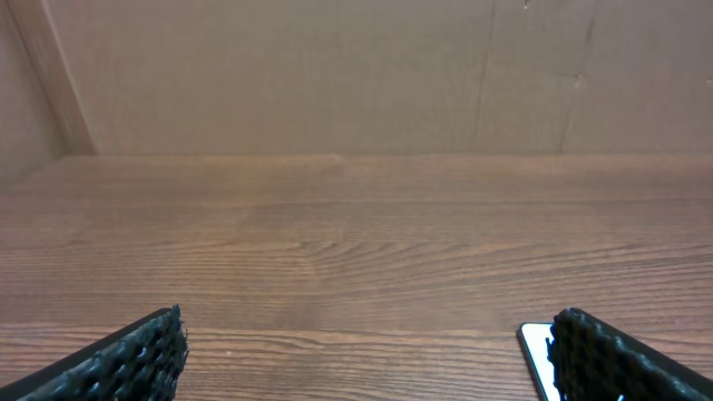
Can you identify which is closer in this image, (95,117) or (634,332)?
(634,332)

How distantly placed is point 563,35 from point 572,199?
0.25 m

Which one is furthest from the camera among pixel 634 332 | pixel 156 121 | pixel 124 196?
pixel 156 121

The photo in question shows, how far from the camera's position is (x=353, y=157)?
0.60 meters

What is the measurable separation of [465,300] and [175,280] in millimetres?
277

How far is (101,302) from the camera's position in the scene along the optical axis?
328mm

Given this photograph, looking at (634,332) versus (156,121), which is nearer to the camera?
(634,332)

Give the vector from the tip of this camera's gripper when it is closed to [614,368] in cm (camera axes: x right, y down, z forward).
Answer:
(4.8, -0.3, -3.0)

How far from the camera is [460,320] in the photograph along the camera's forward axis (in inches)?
12.02

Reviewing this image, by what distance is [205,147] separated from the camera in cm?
62.7

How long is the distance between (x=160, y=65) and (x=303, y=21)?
0.24 metres

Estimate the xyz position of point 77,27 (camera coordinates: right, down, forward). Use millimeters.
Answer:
(-426, -264, 542)

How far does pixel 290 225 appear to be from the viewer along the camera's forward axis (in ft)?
1.42

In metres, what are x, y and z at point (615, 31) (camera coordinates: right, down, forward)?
(0.372, -0.246, 0.518)

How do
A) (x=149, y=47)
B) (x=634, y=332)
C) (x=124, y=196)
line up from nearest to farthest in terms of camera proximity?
(x=634, y=332) < (x=124, y=196) < (x=149, y=47)

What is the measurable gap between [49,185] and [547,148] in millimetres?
788

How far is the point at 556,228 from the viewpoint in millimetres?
416

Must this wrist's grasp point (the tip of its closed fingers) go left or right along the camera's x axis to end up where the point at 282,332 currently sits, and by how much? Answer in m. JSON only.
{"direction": "left", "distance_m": 0.062}

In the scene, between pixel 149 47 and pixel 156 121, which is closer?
pixel 149 47

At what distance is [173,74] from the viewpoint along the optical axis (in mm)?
569

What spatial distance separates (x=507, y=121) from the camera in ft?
1.92

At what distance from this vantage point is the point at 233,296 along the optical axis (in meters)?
0.33

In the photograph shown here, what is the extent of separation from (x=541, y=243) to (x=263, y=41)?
18.54 inches

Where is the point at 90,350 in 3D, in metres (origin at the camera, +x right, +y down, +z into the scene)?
(-0.052, 0.029, 0.070)

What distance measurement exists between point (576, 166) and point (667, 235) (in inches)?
7.13

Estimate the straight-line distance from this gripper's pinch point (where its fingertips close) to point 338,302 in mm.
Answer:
237

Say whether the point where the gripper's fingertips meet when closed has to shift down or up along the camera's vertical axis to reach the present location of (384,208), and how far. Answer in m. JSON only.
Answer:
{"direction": "up", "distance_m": 0.024}
